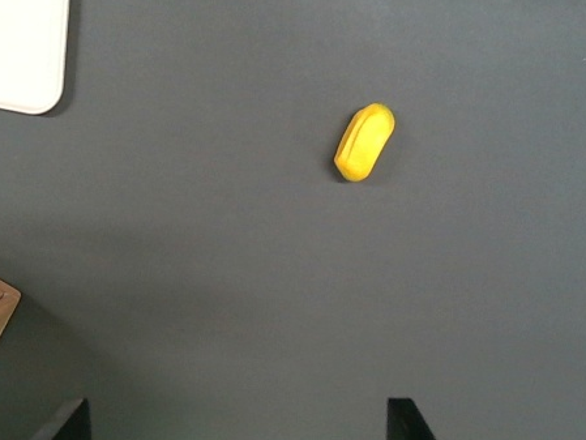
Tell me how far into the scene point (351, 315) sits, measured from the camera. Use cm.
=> about 60.8cm
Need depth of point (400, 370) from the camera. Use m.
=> about 0.629m
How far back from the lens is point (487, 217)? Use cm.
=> about 58.5cm
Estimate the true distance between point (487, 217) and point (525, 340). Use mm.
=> about 168mm
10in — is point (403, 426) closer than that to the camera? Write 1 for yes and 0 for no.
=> 1
